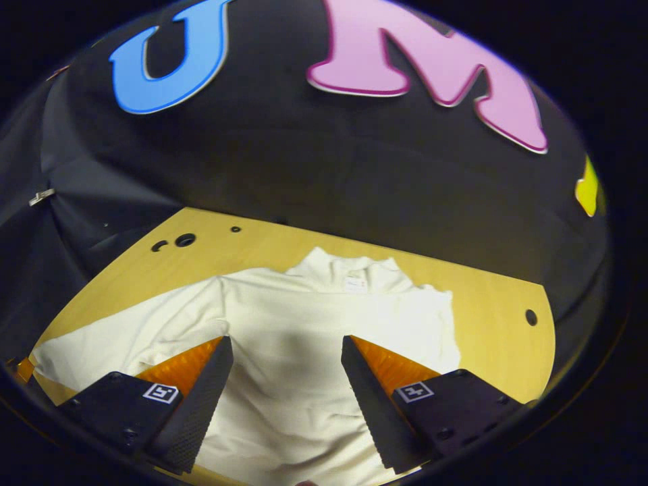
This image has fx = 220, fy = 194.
For the point at (408,268) and the point at (360,325), whose distance to the camera is larger?
=> point at (408,268)
From the camera, how far is the point at (429,216) in centimeters? Digits only.
=> 35.8
How much more distant than the garment located at (294,351) is the point at (261,231) in centimeters? Digits only.
=> 22.8
How far back from the lens is the point at (178,131) in centimeters? Digits only.
=> 27.6
Which one is more distant from the lens: the point at (217,326) or the point at (292,187)?
=> point at (292,187)
Say how far the point at (178,131) is from the garment located at (294,351). Answer in centimeters. Digits only.
=> 45.0
